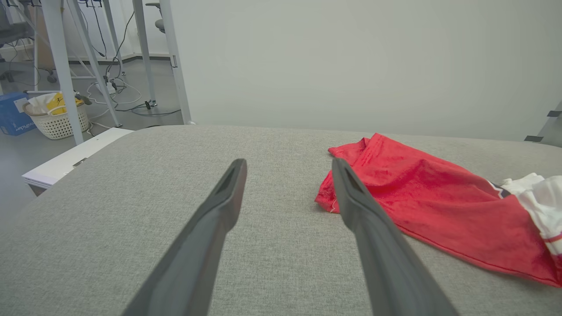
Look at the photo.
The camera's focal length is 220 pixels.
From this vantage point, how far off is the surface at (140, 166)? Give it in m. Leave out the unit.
0.326
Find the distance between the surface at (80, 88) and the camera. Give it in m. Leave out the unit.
1.812
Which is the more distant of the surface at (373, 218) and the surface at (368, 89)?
surface at (368, 89)
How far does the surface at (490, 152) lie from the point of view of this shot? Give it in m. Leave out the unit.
0.408
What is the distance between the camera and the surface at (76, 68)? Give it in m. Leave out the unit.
2.278
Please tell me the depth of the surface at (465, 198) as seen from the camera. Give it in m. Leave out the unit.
0.238
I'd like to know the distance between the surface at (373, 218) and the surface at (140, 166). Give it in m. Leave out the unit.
0.355
